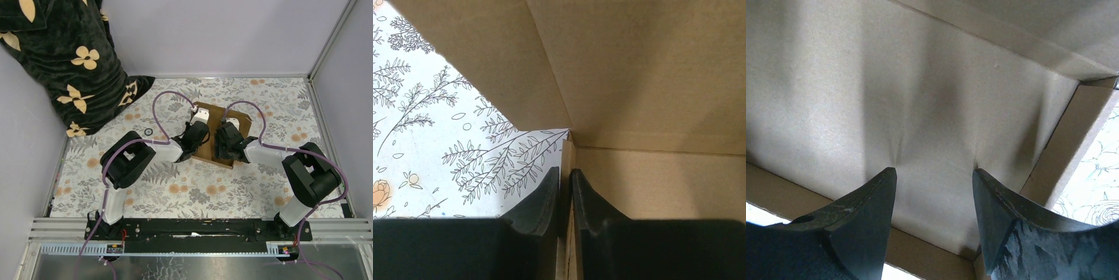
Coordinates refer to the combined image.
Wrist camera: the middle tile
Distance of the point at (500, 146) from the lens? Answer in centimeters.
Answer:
Depth: 18.1 centimetres.
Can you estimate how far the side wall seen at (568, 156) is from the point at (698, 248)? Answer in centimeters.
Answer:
Roughly 11.6 centimetres in a straight line.
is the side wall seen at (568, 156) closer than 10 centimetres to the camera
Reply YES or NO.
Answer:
NO
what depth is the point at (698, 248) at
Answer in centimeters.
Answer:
Maybe 3.0 centimetres.
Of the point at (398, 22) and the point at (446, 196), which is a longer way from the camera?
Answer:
My answer is the point at (398, 22).
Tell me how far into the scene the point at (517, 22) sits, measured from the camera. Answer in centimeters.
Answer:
It's about 6.7 centimetres away.
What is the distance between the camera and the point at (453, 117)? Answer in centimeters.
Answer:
Looks like 19.2 centimetres.
